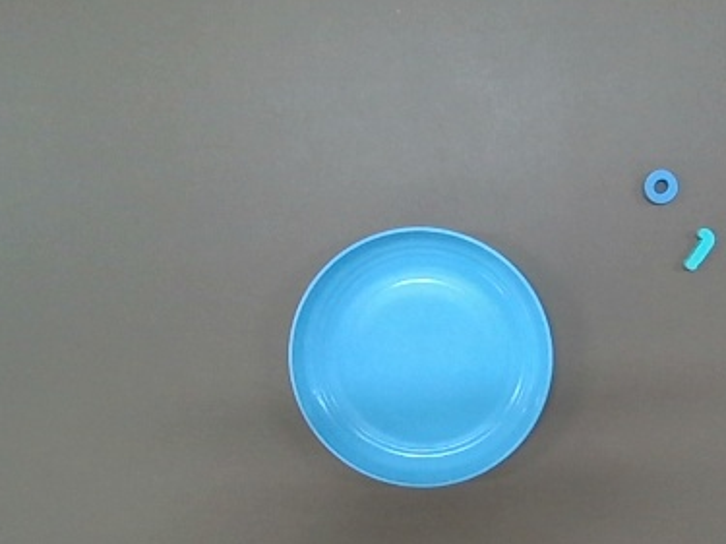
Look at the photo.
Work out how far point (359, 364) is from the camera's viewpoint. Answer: Approximately 58.5 centimeters.
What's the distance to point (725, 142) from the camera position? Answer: 54.0 centimeters or so.
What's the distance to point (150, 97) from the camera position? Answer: Looks like 60.1 centimeters.
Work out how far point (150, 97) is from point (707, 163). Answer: Looks like 42.1 centimeters.
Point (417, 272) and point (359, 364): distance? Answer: Around 8.5 centimeters.
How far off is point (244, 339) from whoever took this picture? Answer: 60.2 centimeters or so.
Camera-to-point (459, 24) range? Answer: Point (459, 24) sits about 56.5 centimeters away.
